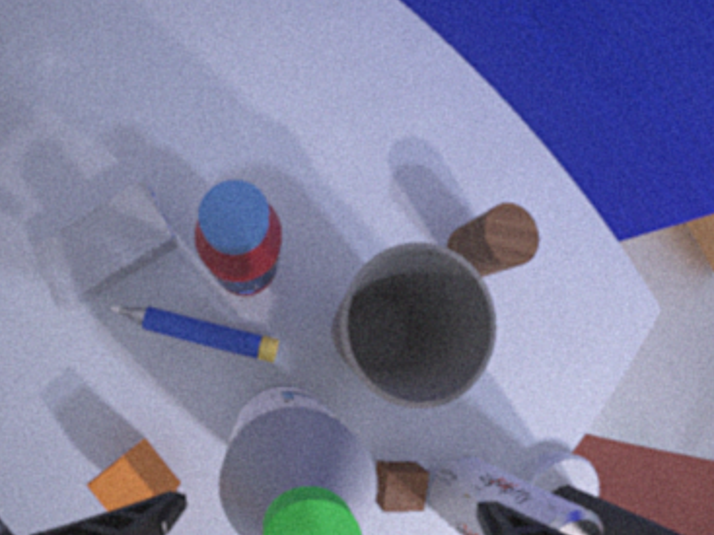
Up or down relative to the camera picture to get the arm pointing at the cup?
up
The gripper tips — how far from the marker? In centimeters, please. A rough figure will do. Number only.
16
What is the forward (approach-axis) distance from the jaw tips to the bottle near 288,462? In centimeters, please. A rough figure will do. Number only.
1
Distance from the jaw tips to the bottle near 234,232 along the approach axis? In centimeters, please. A rough figure will do. Number only.
4
